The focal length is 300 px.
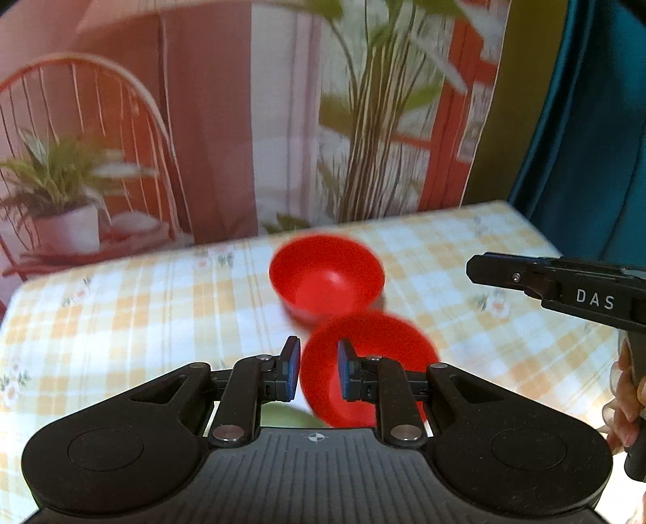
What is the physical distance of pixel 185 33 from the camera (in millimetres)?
251

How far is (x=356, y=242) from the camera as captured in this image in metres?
0.341

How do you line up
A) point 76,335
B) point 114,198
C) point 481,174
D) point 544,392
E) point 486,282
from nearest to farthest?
1. point 486,282
2. point 544,392
3. point 76,335
4. point 114,198
5. point 481,174

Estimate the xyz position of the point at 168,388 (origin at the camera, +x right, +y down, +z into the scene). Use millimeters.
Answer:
(-44, 35, 78)

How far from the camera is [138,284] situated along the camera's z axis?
1.136ft

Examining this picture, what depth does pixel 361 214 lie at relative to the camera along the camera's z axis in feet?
1.749

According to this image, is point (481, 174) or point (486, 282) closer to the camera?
point (486, 282)

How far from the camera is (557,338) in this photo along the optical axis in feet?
1.007

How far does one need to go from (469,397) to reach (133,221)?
0.504 m

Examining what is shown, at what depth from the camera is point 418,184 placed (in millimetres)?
495

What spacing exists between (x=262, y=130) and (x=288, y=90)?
0.070 metres

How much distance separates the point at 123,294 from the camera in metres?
0.333

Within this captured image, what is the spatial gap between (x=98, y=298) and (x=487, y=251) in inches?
22.58

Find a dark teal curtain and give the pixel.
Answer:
[586, 141]

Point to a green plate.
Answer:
(287, 417)

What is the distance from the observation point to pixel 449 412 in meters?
0.067

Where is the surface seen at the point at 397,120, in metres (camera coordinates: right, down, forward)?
(0.123, -0.232, 0.408)

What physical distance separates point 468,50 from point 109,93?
52.4cm

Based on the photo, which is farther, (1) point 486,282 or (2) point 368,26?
(2) point 368,26
